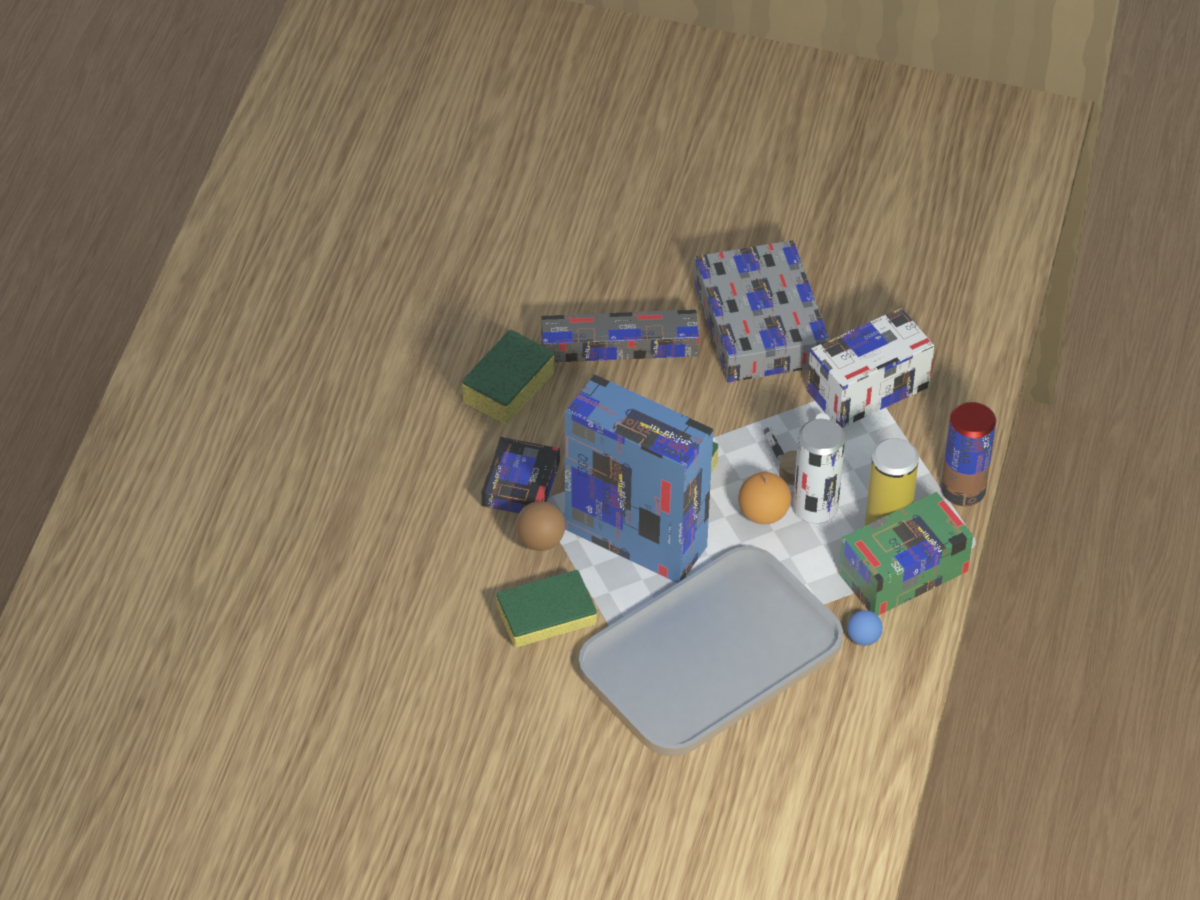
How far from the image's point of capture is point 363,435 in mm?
4165

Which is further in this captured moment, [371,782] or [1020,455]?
[1020,455]

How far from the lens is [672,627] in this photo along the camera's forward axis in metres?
3.985

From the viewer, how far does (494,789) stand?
384.9 centimetres

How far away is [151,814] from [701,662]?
2.081 feet

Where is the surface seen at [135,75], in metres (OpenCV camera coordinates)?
(-0.711, -0.574, 5.397)

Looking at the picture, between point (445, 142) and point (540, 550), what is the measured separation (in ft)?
2.226

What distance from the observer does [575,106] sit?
4.514 meters

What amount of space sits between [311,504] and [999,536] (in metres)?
1.158

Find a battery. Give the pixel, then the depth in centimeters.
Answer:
(773,442), 414.9 centimeters

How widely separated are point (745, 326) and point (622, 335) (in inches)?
5.81

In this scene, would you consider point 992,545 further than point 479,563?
Yes

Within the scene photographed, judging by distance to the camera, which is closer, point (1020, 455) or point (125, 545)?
point (125, 545)

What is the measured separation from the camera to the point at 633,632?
3980 millimetres

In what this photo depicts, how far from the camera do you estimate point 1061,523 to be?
191.27 inches

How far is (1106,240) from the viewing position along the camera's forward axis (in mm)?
5196

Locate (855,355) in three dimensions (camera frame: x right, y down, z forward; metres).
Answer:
(0.301, -0.111, 4.146)

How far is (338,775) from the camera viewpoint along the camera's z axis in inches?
151.92
